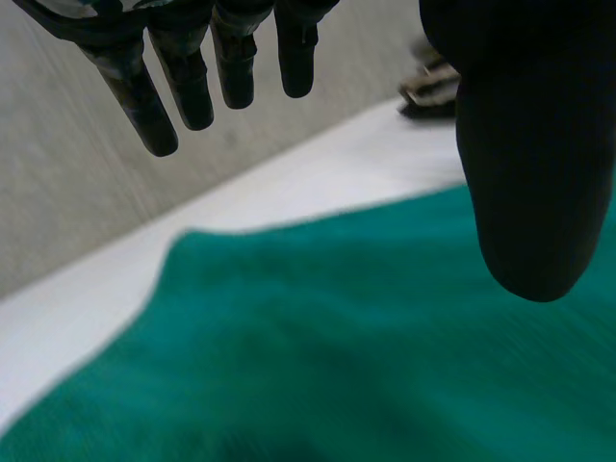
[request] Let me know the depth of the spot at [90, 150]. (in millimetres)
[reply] 608 millimetres.
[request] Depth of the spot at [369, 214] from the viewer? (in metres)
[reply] 0.379 metres from the camera.
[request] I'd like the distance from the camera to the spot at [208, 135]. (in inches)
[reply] Estimated at 28.2 inches.
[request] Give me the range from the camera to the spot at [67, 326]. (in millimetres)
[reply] Its depth is about 402 millimetres.
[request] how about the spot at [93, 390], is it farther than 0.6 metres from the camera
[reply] no
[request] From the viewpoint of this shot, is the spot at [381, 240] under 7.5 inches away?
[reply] no
